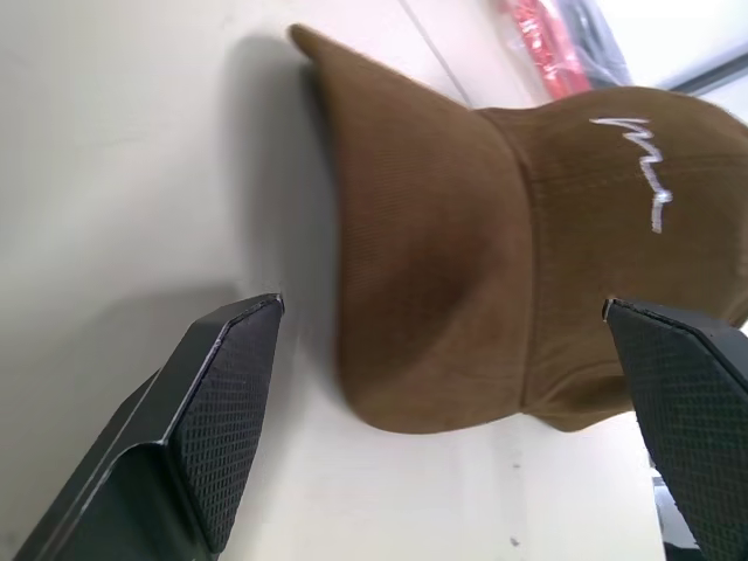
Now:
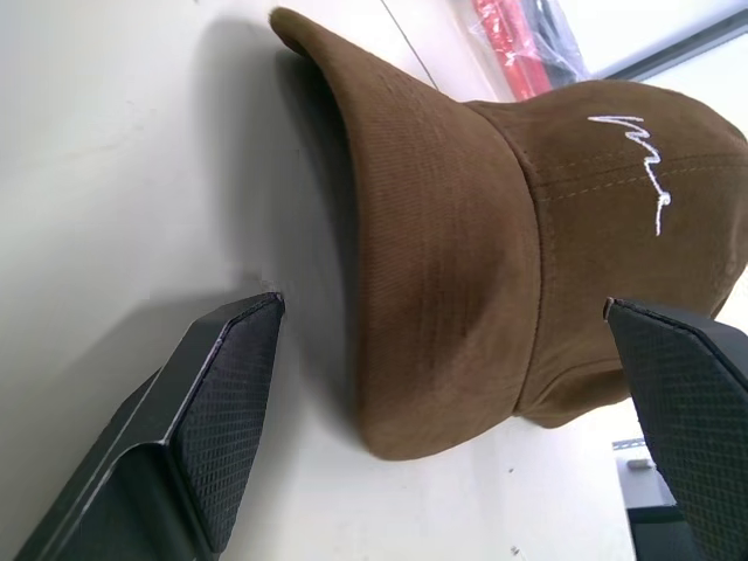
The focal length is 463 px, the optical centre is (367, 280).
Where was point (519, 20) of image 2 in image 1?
[561, 35]
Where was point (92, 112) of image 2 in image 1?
[131, 114]
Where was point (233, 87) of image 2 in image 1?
[257, 95]
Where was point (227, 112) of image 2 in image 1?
[250, 117]
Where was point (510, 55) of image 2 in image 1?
[549, 68]
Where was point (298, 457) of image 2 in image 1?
[294, 424]
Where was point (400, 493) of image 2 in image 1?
[395, 474]
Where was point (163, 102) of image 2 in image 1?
[192, 107]
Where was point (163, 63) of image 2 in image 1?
[195, 74]
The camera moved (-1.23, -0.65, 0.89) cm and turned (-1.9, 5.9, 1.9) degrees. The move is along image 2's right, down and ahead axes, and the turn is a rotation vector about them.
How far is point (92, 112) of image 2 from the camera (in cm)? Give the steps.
Same point in image 1: (131, 114)
Lens distortion: small
Without the rotation = (131, 114) rotated by (1.9, -5.9, -1.9) degrees = (58, 95)
Disparity in x = 58 - 92 = -34 px
Pixels from centre = 58 - 367 = -309 px
Depth = (focal length * move right - pixels from centre * move ahead) / disparity = (463 * (-1.23) - (-309) * 0.89) / (-34) = (-569.49 - (-275.01)) / (-34) = -294.48 / (-34) = 8.7 cm
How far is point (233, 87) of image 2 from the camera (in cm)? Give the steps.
Same point in image 1: (257, 95)
Lens distortion: small
Without the rotation = (257, 95) rotated by (1.9, -5.9, -1.9) degrees = (196, 75)
Disparity in x = 196 - 233 = -37 px
Pixels from centre = 196 - 367 = -171 px
Depth = (focal length * move right - pixels from centre * move ahead) / disparity = (463 * (-1.23) - (-171) * 0.89) / (-37) = (-569.49 - (-152.19)) / (-37) = -417.3 / (-37) = 11.3 cm
